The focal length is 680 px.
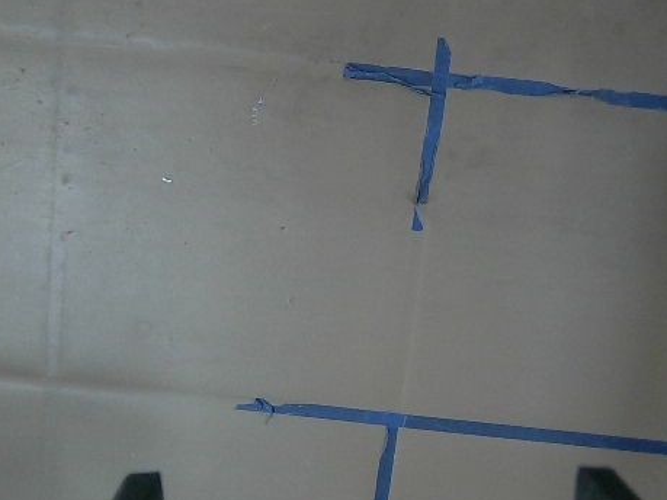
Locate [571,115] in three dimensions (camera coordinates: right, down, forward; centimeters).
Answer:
(15.8, -8.9, 45.2)

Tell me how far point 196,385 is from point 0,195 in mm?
189

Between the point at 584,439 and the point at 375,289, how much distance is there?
0.616 ft

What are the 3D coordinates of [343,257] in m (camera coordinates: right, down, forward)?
(0.007, 0.005, 0.468)

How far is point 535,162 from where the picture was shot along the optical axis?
457 mm

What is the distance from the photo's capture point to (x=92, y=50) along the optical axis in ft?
1.445

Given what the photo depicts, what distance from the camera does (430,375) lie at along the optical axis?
0.484 m

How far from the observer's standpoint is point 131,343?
477mm

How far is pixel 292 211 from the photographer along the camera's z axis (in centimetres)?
46.1

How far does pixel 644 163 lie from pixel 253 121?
264mm

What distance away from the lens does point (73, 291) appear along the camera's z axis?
0.470 meters

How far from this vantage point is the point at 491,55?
1.458 ft

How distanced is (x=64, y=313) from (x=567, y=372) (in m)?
0.358

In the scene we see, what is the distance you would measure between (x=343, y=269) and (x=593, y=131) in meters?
0.191

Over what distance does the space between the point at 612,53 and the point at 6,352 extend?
463mm

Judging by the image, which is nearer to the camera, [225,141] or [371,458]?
[225,141]

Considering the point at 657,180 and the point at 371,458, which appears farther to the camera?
the point at 371,458

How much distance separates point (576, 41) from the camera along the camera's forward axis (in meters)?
0.444

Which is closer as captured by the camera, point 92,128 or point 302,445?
point 92,128

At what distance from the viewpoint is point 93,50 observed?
1.445 ft

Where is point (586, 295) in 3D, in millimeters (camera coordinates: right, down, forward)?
(175, 32, 474)
